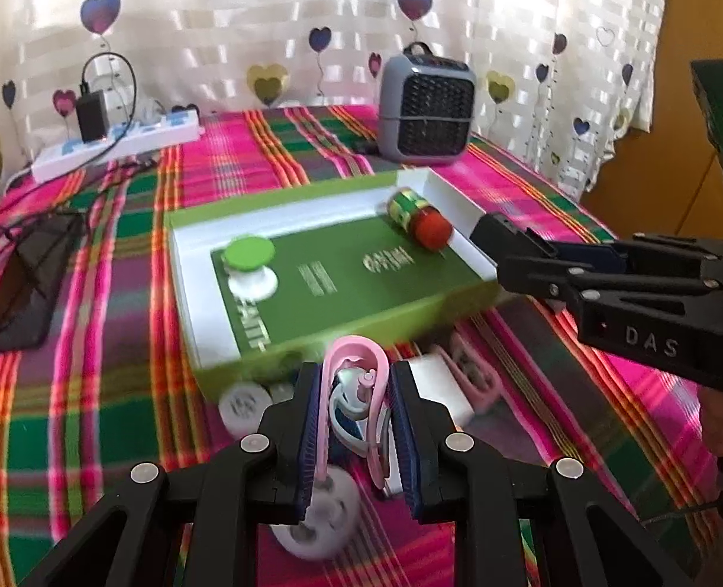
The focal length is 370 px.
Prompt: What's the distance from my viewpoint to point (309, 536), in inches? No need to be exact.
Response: about 5 inches

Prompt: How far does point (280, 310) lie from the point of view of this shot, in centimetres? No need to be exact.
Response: about 23 centimetres

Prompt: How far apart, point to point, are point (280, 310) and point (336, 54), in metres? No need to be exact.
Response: about 0.49 metres

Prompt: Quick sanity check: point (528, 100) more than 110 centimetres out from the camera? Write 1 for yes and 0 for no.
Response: 0

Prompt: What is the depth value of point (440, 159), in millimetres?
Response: about 405 millimetres

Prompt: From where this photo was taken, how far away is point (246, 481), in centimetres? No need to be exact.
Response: about 7 centimetres

